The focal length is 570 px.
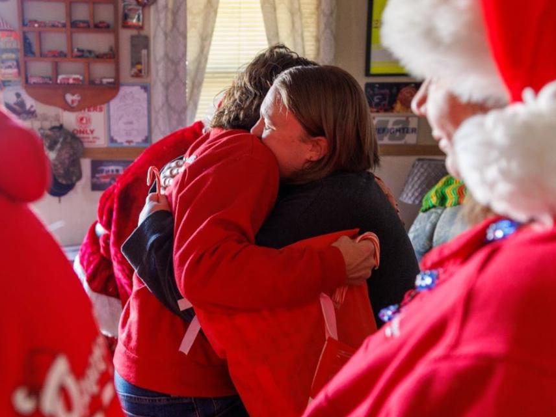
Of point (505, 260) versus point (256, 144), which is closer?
point (505, 260)

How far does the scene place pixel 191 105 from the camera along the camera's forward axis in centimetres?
304

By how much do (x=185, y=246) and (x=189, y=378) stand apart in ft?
0.98

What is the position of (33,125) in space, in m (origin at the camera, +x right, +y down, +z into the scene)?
(-1.24, -0.42, 2.92)

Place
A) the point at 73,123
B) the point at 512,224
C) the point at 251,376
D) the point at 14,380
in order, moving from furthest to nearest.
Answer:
the point at 73,123, the point at 251,376, the point at 512,224, the point at 14,380

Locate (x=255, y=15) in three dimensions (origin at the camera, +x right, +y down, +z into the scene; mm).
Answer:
(-118, -1030, 3076)

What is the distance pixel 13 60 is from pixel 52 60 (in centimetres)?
19

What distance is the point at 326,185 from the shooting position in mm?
1126

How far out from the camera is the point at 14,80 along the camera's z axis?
284 centimetres

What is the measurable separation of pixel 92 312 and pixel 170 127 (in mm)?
2478

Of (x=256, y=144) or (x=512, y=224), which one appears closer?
(x=512, y=224)

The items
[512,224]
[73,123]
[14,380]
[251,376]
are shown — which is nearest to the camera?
[14,380]

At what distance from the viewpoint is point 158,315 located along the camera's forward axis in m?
1.16

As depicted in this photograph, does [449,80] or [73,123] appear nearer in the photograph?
[449,80]

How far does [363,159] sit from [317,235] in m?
0.20

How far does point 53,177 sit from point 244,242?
2.19 metres

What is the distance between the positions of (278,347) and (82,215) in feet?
7.35

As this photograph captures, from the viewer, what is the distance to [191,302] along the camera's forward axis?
1045mm

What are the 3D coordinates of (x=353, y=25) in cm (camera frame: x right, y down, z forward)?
(42, -101, 318)

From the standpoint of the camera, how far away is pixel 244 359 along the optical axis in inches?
41.2

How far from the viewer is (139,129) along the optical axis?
9.90ft

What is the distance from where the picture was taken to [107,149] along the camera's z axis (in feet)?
9.83

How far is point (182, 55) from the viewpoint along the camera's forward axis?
2928mm
